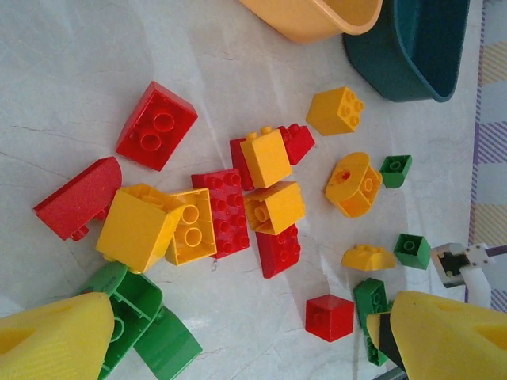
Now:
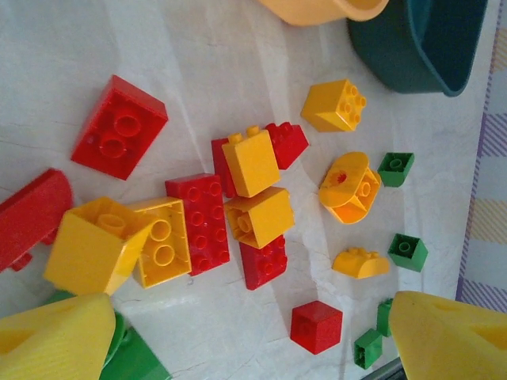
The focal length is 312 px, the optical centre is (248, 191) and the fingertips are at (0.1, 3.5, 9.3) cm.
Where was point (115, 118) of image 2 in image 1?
[154, 115]
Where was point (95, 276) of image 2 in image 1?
[141, 245]
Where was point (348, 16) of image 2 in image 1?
[344, 31]
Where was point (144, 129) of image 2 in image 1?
[177, 125]
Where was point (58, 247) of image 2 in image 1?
[110, 220]
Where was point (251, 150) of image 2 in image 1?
[266, 146]
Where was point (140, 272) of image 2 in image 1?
[173, 251]
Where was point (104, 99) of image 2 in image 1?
[146, 99]
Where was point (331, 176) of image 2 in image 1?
[336, 175]
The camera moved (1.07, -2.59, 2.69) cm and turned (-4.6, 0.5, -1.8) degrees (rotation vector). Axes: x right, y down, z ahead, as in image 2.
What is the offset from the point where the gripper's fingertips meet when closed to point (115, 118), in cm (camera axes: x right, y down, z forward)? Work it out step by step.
Same point in image 1: (154, 115)
Lens distortion: small
Corrected for the turn = (154, 115) rotated by (4.6, -0.5, 1.8) degrees = (152, 85)
Disparity in x = 152 - 115 = 37 px
Pixels from centre = 152 - 248 = -96 px
Depth = (focal length × move right - pixels from centre × move ahead) / disparity = (312 × 1.07 - (-96) × 2.69) / 37 = (333.84 - (-258.24)) / 37 = 592.08 / 37 = 16.0 cm
Right of the camera = (x - centre x) × depth / focal length = (115 - 248) × 16.0 / 312 = -6.8 cm
Down from the camera = (y - centre y) × depth / focal length = (118 - 191) × 16.0 / 312 = -3.7 cm
Offset = (right, down, depth) - fingertips = (-6.8, -3.7, 16.0) - (0.1, 3.5, 9.3) = (-6.9, -7.2, 6.7) cm
Between the fingers? no
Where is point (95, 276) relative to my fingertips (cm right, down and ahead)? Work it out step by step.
Same point in image 1: (141, 245)
Lens distortion: small
Corrected for the turn = (141, 245) rotated by (4.6, -0.5, 1.8) degrees = (138, 216)
Disparity in y = 216 - 276 = -60 px
Pixels from centre = 216 - 191 = 25 px
Depth = (focal length × move down - pixels from centre × move ahead) / disparity = (312 × (-2.59) - 25 × 2.69) / (-60) = (-808.08 - 67.25) / (-60) = -875.33 / (-60) = 14.6 cm
Right of the camera ≈ -7.3 cm
Down from the camera ≈ 4.1 cm
Offset = (right, down, depth) - fingertips = (-7.3, 4.1, 14.6) - (0.1, 3.5, 9.3) = (-7.4, 0.6, 5.3) cm
Between the fingers? no
